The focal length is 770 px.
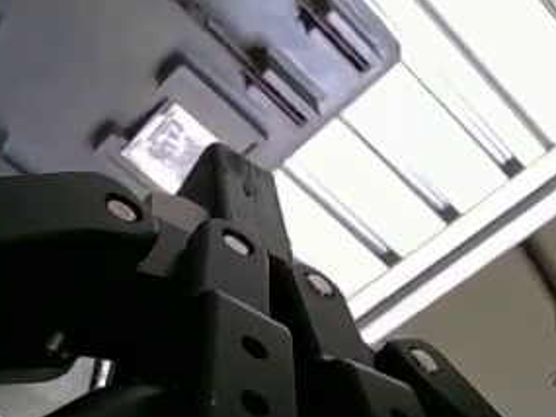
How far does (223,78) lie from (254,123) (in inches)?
1.03

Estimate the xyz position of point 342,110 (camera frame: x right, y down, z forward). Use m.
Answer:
(0.030, -0.047, 0.371)

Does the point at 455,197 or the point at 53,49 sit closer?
the point at 53,49

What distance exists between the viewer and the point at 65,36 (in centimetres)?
33.9

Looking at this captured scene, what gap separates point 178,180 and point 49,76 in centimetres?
7.8

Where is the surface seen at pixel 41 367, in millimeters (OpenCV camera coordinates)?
(-32, 21, 101)

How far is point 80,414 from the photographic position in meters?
0.078

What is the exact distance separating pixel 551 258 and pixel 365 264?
0.984 feet

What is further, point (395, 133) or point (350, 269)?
point (350, 269)

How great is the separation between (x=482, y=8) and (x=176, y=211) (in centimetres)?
27.0

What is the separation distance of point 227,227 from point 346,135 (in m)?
0.269

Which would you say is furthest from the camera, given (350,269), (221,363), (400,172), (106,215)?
(350,269)

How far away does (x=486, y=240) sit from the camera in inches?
16.82

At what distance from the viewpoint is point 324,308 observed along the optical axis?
0.121 metres

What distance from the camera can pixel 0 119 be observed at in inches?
14.05

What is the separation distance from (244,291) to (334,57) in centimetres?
26.2

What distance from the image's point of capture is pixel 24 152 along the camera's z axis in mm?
366

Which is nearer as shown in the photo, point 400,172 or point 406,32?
point 406,32

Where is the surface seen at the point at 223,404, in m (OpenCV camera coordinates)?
(-0.006, 0.020, 0.078)

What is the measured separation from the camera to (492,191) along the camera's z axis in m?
0.413

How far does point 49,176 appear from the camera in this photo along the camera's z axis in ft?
0.354

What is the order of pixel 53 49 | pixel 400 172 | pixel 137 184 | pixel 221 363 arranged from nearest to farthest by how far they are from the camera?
pixel 221 363
pixel 53 49
pixel 137 184
pixel 400 172

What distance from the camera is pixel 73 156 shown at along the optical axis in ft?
1.215
